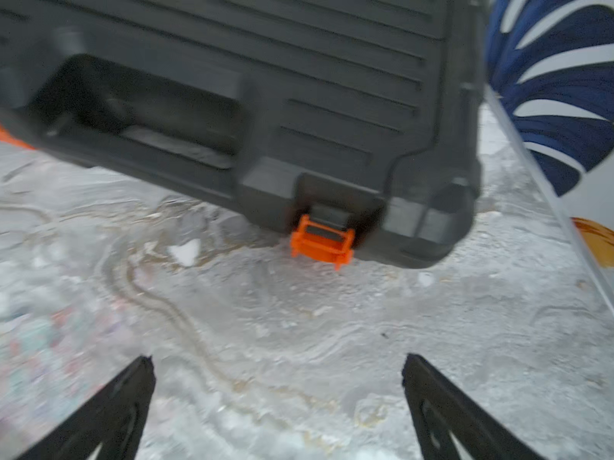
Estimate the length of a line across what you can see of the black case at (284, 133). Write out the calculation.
Actual size ≈ 27.2 cm
Edge pixels: (10, 133), (476, 133)
Size in the image = 476 − 10 = 466 px
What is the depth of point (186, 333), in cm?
17.6
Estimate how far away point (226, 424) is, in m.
0.162
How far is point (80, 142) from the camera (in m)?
0.155
